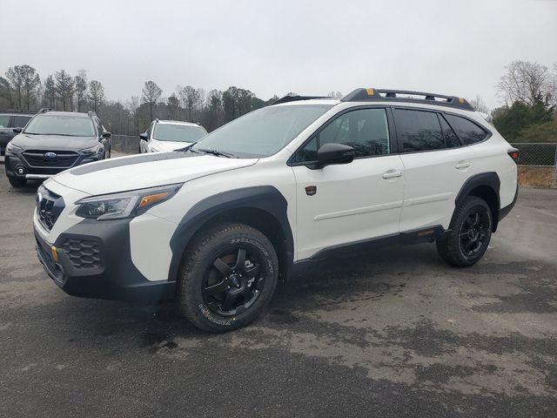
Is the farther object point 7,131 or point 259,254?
point 7,131

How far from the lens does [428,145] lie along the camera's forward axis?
4387mm

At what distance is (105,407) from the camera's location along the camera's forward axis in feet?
7.79

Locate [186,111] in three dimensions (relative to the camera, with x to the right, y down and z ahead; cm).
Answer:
(-991, -1057, 4700)

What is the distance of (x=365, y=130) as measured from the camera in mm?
3969

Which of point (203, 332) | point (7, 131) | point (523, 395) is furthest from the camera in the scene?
point (7, 131)

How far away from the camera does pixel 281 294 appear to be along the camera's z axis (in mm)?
4027

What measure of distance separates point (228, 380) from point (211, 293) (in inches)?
25.8

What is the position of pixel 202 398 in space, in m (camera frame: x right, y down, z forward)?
(-0.43, 1.08, 2.47)

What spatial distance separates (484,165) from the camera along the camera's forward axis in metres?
4.79

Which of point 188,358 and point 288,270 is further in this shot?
point 288,270

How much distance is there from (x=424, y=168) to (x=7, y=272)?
4292 mm

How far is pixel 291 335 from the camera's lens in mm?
3229

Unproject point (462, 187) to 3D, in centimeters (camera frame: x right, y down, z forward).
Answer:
(193, -22, 457)

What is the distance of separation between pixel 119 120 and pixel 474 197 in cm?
4707

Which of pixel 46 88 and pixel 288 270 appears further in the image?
pixel 46 88

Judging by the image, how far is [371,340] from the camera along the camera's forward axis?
10.5 ft

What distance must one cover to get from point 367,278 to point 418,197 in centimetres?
100

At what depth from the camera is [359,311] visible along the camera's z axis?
371cm

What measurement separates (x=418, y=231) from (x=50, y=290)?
11.5 feet

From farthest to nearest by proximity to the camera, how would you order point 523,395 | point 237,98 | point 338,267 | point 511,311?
point 237,98, point 338,267, point 511,311, point 523,395

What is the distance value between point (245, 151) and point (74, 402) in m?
2.17

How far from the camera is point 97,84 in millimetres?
51062
